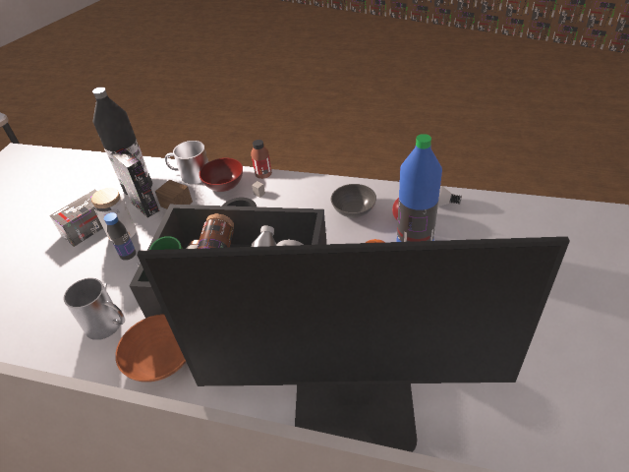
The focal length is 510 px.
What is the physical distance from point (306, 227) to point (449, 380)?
1.677ft

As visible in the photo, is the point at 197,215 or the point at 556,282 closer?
the point at 556,282

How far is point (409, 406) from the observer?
3.126 feet

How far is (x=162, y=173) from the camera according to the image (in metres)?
1.552

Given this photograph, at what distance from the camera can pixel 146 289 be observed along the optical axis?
1.074 metres

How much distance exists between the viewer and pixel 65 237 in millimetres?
1354

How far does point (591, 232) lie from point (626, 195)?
1.225 metres

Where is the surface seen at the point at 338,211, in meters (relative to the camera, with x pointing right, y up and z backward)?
(0.062, 0.062, -1.320)

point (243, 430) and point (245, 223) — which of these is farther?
point (245, 223)

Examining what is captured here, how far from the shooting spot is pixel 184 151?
1.517 meters

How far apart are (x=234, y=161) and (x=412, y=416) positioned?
878mm

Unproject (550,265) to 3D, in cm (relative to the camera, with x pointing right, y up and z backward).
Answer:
(30.6, -3.8, -66.5)

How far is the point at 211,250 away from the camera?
669mm

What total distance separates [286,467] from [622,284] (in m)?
0.819

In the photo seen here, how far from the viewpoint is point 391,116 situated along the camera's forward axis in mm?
2836

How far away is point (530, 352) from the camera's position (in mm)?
1025

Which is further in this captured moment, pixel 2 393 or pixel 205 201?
pixel 205 201
